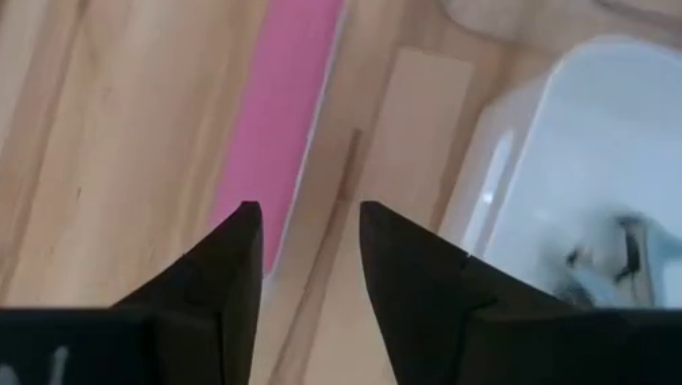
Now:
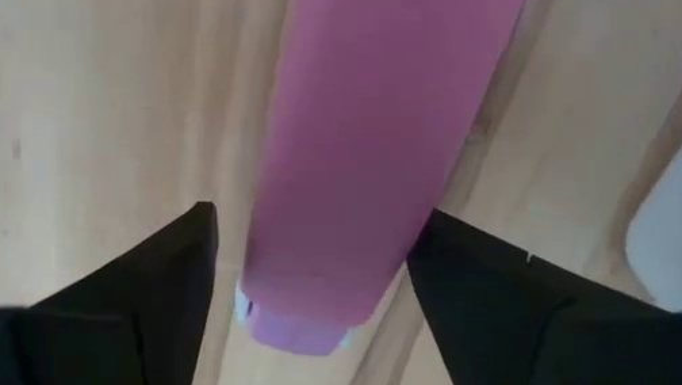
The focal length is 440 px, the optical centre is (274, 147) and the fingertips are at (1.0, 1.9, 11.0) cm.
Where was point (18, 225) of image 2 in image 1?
[63, 245]
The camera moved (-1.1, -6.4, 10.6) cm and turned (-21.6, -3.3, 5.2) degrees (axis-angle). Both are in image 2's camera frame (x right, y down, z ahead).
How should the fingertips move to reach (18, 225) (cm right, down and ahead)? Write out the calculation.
Match in image 1: (63, 245)
Lens distortion: small
Corrected for the turn = (63, 245) rotated by (21.6, 3.3, -5.2) degrees = (99, 94)
Parallax in y = 94 - 225 = -131 px
Pixels from centre = 94 - 147 = -53 px
Depth = (focal length * move down - pixels from centre * move ahead) / parallax = (440 * (-6.4) - (-53) * 10.6) / (-131) = (-2816 - (-561.8)) / (-131) = -2254.2 / (-131) = 17.2 cm
Right of the camera = (x - centre x) * depth / focal length = (18 - 274) * 17.2 / 440 = -10.0 cm
Down from the camera = (y - centre y) * depth / focal length = (225 - 147) * 17.2 / 440 = 3.0 cm
Offset = (right, down, depth) - fingertips = (-10.0, 3.0, 17.2) - (1.0, 1.9, 11.0) = (-11.0, 1.1, 6.2) cm
Between the fingers? no
